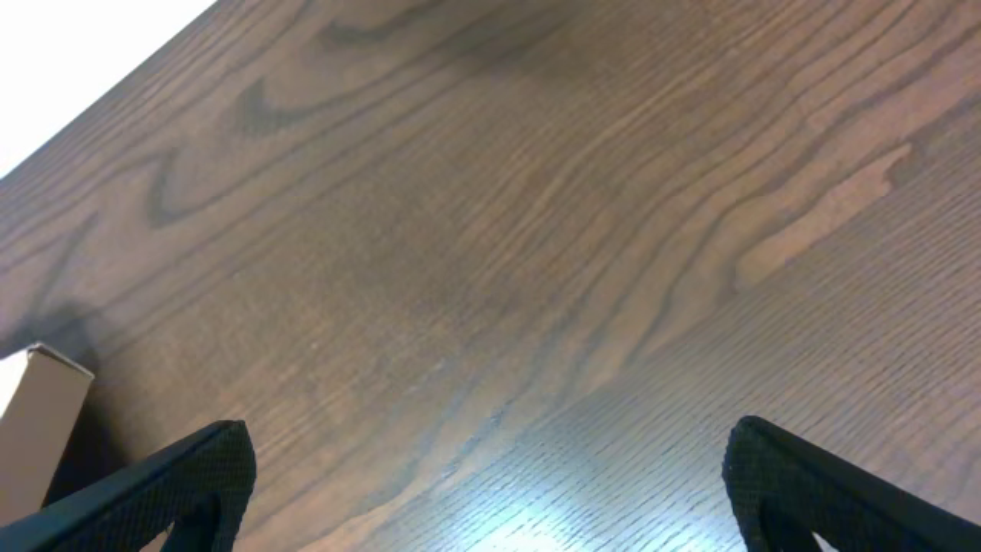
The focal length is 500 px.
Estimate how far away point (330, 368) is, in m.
0.318
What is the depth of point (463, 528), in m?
0.306
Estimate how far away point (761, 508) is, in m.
0.083
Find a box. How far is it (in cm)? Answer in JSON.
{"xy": [46, 382], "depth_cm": 30.5}
